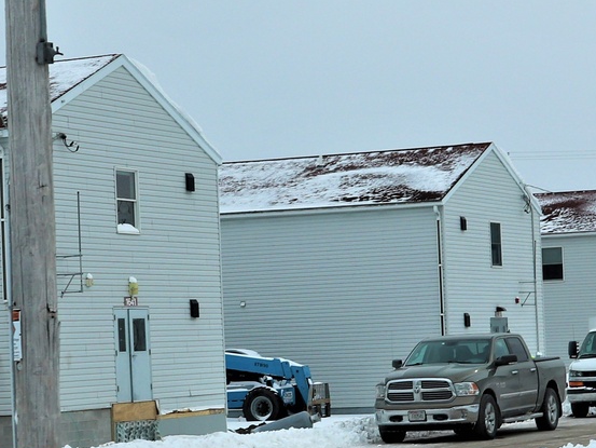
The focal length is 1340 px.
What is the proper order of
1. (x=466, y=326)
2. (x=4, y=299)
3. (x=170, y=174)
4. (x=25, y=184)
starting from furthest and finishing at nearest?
1. (x=466, y=326)
2. (x=170, y=174)
3. (x=4, y=299)
4. (x=25, y=184)

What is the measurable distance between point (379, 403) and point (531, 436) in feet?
10.0

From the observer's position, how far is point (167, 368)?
1126 inches

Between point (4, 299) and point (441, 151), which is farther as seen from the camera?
point (441, 151)

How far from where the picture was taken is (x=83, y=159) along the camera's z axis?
26.6 meters

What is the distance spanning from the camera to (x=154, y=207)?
1134 inches

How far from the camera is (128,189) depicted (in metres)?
28.1

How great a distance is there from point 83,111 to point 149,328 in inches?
189

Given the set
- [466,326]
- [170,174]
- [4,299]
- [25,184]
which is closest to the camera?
[25,184]

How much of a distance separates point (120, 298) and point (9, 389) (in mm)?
3391

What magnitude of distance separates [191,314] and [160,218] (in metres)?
2.32

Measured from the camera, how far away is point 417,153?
44.9 meters

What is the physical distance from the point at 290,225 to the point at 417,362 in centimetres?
1437

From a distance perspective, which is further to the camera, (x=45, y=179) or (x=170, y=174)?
(x=170, y=174)

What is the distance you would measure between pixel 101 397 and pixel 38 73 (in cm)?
1828

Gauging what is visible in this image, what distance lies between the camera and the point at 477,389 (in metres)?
25.7

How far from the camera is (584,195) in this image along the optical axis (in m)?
60.6

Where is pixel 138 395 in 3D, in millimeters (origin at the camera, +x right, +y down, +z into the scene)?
(-3288, 3534, 27418)

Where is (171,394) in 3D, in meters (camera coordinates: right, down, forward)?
(-2.71, 3.66, 28.60)

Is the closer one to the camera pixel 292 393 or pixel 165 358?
pixel 165 358

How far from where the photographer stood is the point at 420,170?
42768mm

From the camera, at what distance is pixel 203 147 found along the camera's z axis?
1211 inches

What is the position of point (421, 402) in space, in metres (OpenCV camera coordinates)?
(2.39, 3.43, 25.87)
